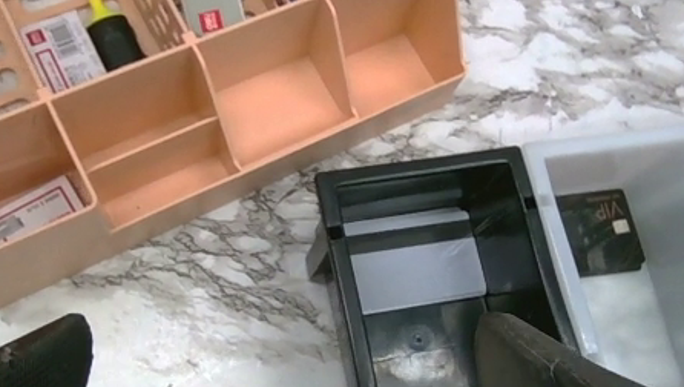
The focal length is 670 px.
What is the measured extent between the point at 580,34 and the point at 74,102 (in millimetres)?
369

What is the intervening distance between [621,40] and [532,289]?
252mm

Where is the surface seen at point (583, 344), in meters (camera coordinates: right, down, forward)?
(0.125, 0.079, 0.345)

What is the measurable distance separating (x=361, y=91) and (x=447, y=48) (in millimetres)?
62

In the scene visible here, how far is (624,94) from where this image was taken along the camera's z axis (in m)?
0.504

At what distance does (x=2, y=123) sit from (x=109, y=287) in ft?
0.378

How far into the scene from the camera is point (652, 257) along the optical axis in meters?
0.449

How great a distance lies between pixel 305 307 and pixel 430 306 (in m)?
0.079

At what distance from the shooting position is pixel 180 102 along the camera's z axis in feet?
1.279

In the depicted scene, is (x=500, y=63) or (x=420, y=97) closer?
(x=420, y=97)

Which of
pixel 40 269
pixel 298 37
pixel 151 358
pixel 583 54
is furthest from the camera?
pixel 583 54

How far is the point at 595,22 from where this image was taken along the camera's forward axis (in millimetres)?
522

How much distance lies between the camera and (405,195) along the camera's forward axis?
39.4 cm

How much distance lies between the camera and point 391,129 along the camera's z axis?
459mm

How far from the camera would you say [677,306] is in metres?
0.430

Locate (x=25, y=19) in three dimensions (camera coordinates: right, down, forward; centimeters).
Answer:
(-20.4, -11.2, 42.8)

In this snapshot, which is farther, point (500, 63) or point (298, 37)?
point (500, 63)

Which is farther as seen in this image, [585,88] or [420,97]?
[585,88]

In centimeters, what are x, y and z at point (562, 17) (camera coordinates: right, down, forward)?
(16.5, -13.2, 51.8)

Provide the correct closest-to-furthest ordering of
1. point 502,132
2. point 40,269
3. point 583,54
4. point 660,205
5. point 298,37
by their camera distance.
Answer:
point 40,269
point 298,37
point 660,205
point 502,132
point 583,54

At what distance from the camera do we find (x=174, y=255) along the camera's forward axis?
15.88 inches

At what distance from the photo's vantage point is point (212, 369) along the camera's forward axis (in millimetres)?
384

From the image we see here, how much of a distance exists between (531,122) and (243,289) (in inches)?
9.30
